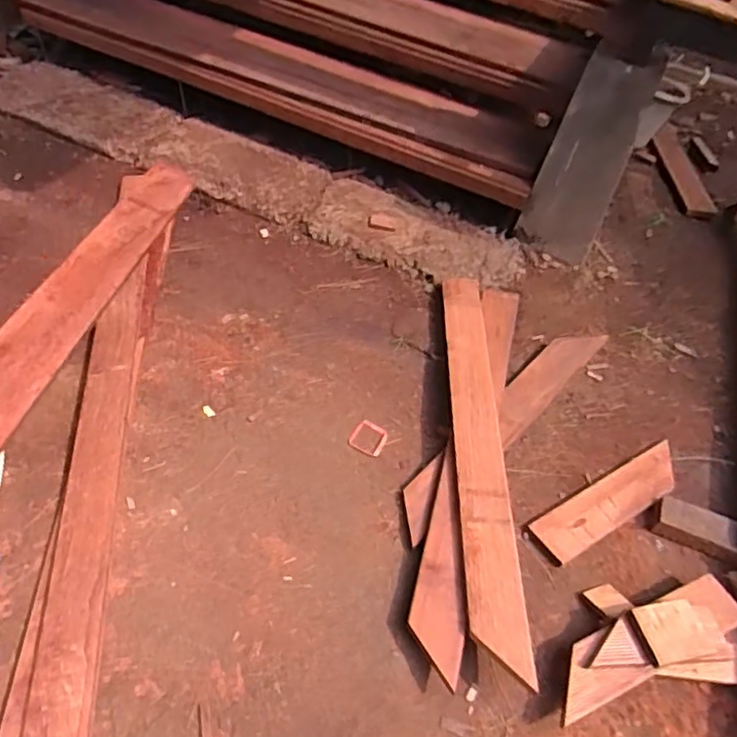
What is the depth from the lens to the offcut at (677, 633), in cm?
96.1
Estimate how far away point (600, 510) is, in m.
1.18
